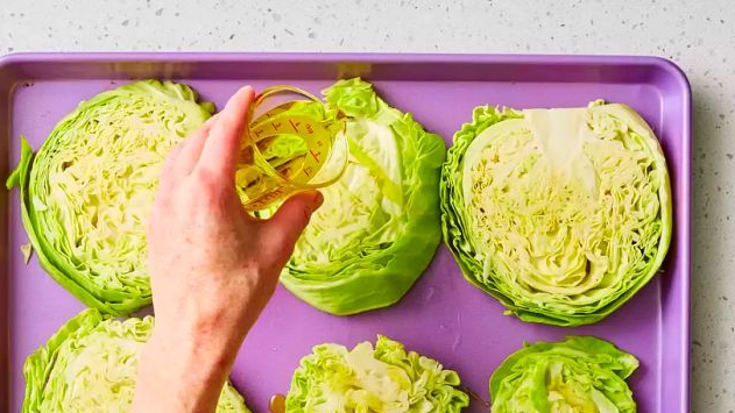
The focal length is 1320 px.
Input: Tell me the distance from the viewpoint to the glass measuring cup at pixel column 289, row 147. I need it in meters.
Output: 0.640 m.
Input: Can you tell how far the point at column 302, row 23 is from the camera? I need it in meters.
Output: 0.732 m.
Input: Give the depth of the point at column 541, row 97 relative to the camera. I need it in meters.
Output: 0.727 m.
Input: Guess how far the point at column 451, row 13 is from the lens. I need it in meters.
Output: 0.730 m.
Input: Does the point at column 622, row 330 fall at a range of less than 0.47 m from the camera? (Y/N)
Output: N.
